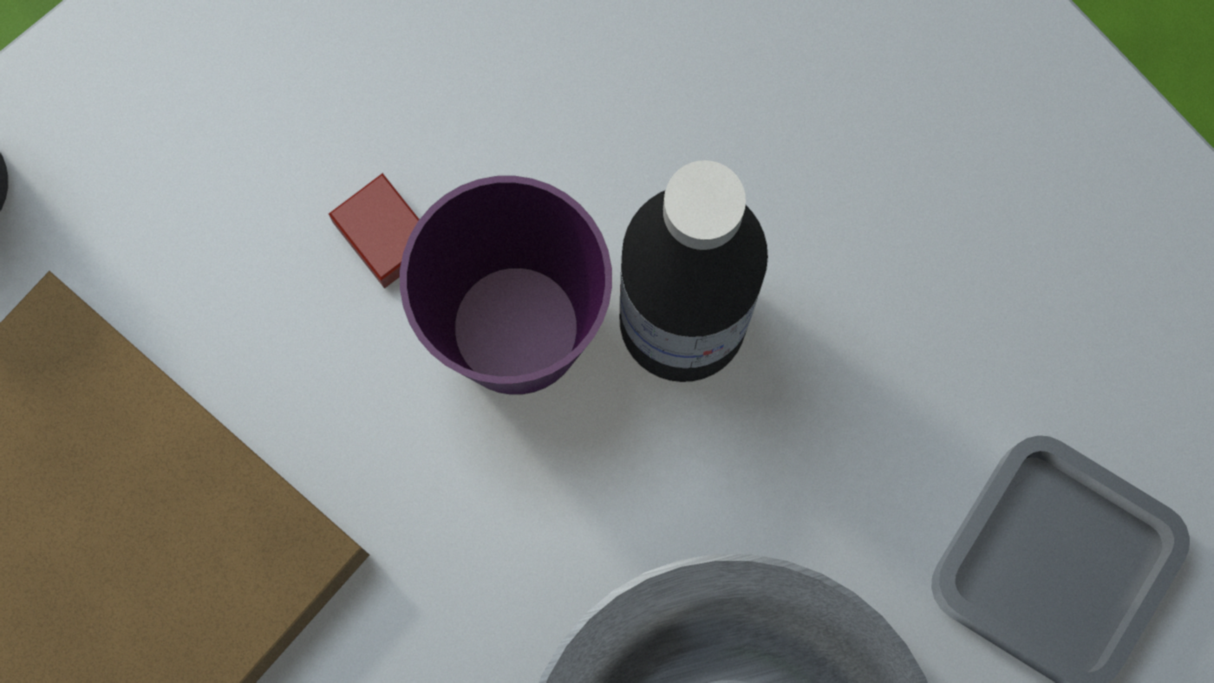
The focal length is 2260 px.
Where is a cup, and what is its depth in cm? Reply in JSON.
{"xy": [506, 282], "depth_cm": 106.1}
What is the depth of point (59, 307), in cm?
102.5
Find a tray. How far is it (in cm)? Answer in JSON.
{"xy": [1060, 562], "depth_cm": 103.9}
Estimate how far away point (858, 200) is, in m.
1.07
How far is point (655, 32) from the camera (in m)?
1.09
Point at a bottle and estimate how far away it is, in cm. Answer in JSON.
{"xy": [691, 274], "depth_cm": 88.6}
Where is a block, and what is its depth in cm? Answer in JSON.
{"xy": [376, 227], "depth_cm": 104.9}
